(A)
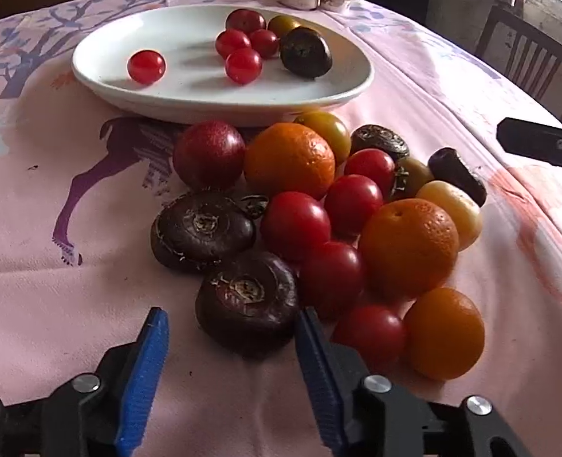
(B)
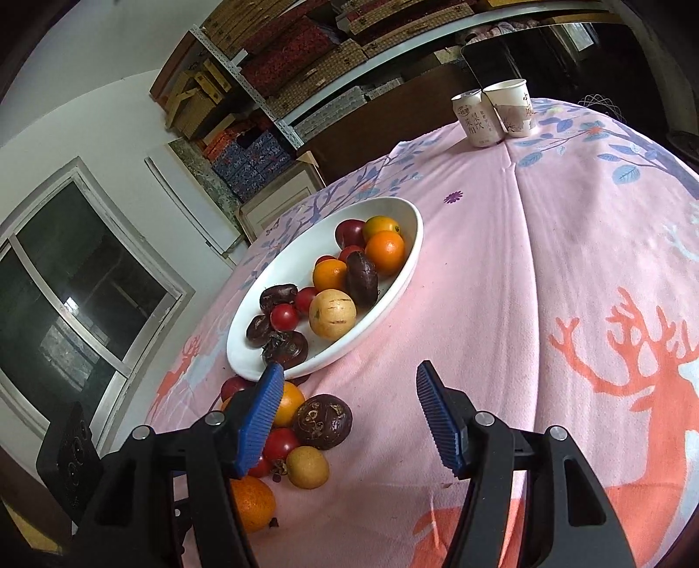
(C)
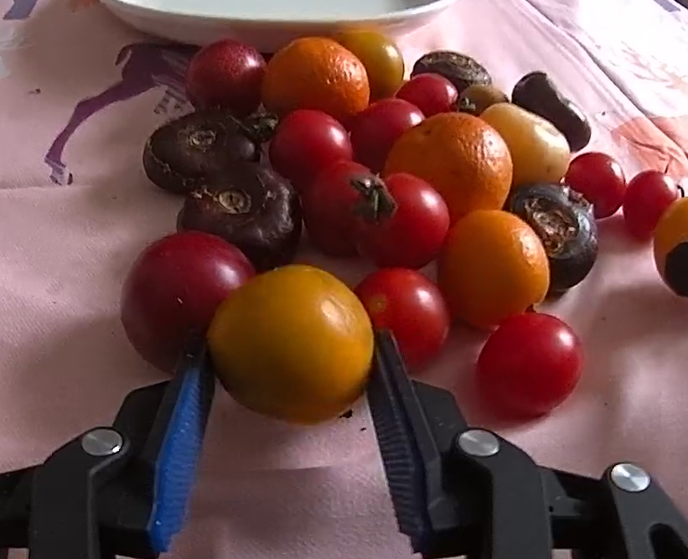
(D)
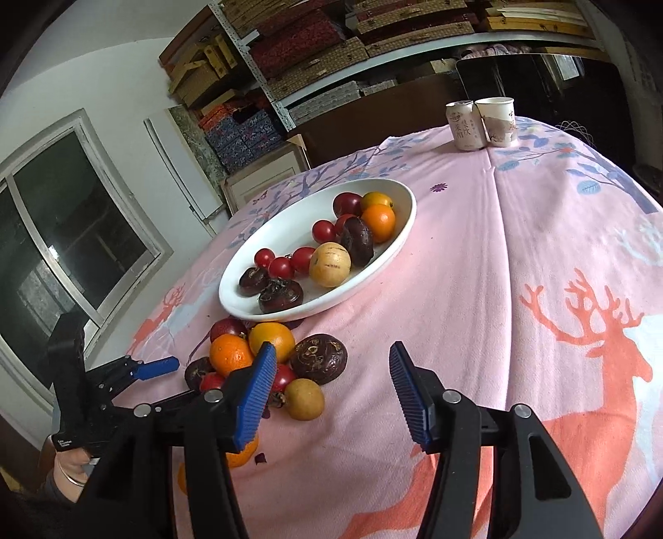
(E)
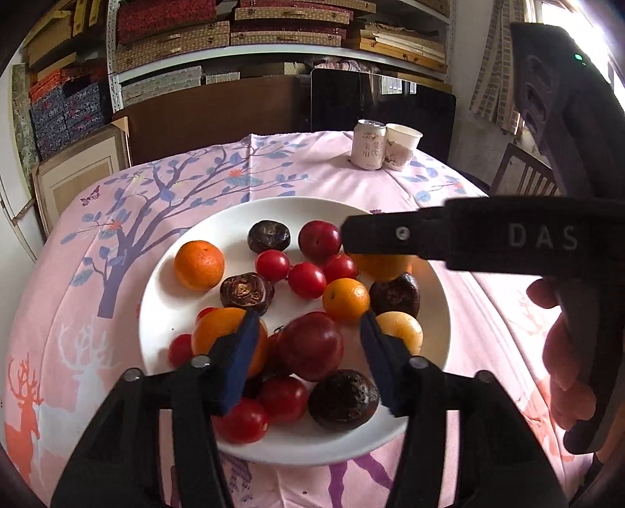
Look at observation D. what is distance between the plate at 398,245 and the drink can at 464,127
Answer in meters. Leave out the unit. 0.324
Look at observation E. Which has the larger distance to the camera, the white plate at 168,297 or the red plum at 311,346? white plate
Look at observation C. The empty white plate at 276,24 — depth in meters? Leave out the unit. 0.223
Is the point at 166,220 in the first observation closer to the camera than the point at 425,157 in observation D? Yes
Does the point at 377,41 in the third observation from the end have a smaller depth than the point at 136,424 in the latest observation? No
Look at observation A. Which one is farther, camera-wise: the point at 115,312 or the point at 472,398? point at 115,312
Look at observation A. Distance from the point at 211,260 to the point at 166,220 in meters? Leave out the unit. 0.026
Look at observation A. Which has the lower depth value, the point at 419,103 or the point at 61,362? point at 61,362
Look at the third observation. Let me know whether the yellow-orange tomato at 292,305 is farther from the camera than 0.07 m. Yes
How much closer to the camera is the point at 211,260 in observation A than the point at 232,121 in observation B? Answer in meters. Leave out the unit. 1.138
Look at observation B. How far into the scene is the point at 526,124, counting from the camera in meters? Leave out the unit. 0.270
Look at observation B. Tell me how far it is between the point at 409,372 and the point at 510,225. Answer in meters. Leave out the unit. 0.151
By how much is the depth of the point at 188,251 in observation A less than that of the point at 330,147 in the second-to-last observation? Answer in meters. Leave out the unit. 1.048
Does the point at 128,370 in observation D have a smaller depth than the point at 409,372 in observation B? No
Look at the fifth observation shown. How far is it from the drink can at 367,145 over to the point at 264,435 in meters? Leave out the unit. 0.441
